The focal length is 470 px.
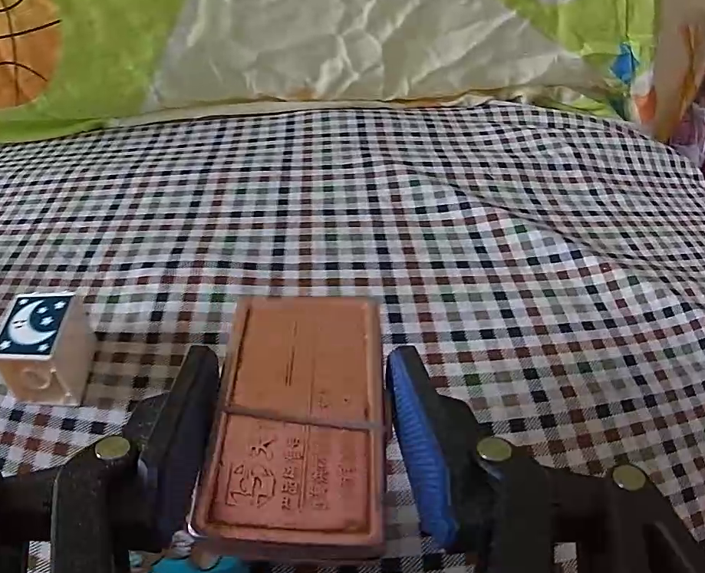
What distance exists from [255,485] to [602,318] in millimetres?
189

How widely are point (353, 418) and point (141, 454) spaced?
49 millimetres

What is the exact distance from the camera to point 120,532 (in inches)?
2.46

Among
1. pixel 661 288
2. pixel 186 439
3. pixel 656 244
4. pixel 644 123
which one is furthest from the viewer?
pixel 644 123

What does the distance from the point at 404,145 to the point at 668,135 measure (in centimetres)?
36.6

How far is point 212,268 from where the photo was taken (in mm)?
230

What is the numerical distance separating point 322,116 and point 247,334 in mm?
278

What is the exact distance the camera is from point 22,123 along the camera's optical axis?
0.311 m

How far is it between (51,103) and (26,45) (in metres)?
0.055

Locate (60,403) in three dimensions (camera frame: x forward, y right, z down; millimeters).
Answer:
(162, -117, 51)

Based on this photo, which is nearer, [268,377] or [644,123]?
[268,377]

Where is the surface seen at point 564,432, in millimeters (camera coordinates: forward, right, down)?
(168, 85, 59)

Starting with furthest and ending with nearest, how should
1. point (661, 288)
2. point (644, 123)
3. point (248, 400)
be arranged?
point (644, 123)
point (661, 288)
point (248, 400)

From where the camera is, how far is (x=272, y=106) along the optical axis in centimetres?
36.1

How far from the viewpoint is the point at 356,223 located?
10.42 inches

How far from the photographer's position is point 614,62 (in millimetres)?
366

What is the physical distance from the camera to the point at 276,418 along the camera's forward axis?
106mm

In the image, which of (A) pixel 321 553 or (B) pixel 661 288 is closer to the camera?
(A) pixel 321 553

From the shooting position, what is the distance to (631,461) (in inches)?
6.13

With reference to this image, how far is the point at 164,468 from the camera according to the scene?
0.245 feet

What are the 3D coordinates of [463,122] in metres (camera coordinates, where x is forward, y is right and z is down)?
(0.358, 0.092, -0.130)

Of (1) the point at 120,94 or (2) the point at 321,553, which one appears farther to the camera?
(1) the point at 120,94

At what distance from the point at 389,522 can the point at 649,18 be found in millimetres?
468
